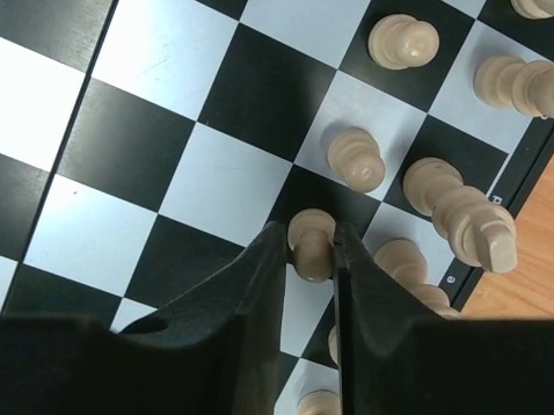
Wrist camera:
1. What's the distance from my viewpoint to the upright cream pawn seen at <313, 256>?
14.1 cm.
